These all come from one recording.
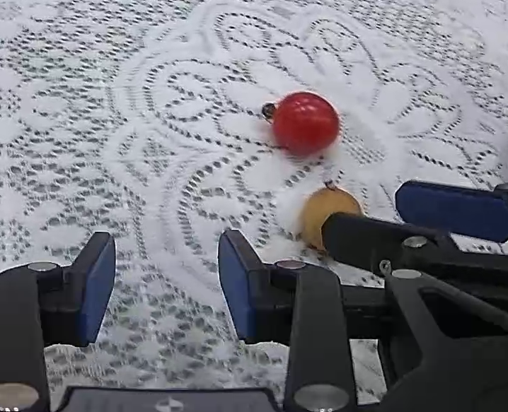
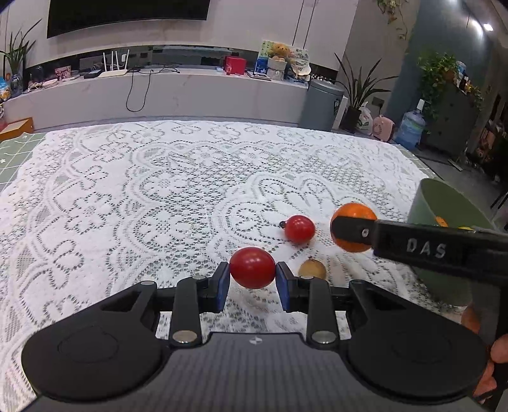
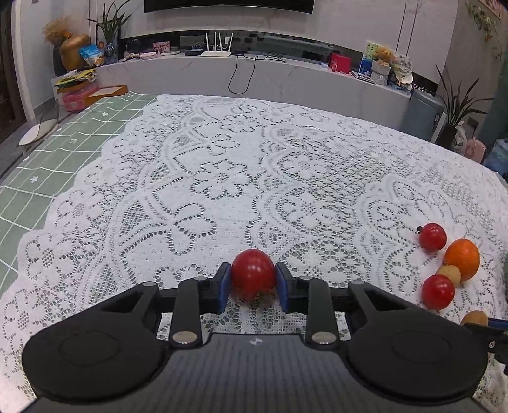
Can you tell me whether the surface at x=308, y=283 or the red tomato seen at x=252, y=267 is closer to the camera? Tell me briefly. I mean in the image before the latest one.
The surface at x=308, y=283, by the look of it.
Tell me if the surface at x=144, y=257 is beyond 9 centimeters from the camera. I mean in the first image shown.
yes
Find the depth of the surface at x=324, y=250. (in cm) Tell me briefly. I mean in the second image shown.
That's 24.9 centimeters.
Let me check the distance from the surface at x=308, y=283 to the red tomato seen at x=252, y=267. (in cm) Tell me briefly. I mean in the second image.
The distance is about 4.5 centimeters.
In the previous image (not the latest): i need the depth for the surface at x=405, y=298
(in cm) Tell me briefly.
I'd estimate 21.3 centimeters.
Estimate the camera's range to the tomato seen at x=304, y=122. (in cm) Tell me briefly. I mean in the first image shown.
Close to 24.3 centimeters.
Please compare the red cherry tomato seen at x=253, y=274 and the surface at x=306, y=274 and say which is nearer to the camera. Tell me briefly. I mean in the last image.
Pretty sure it's the red cherry tomato seen at x=253, y=274.
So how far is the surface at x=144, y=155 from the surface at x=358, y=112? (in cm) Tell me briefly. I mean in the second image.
That's roughly 203.5 centimeters.
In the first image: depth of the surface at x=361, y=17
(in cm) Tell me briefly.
Approximately 37.3 centimeters.
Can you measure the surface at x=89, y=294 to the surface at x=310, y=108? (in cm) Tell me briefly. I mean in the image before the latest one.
My estimate is 168.5 centimeters.
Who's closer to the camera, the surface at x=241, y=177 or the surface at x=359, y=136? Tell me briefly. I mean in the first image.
The surface at x=241, y=177, I think.
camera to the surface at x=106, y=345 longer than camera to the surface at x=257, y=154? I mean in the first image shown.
no
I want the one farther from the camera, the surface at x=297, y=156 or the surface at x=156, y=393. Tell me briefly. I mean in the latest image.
The more distant is the surface at x=297, y=156.
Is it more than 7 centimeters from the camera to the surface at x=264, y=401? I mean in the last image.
no
